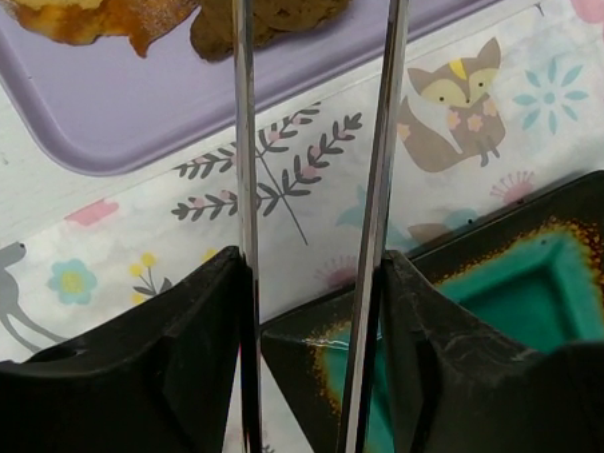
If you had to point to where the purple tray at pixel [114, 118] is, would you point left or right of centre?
left

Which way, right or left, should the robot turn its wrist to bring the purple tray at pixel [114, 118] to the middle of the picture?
left

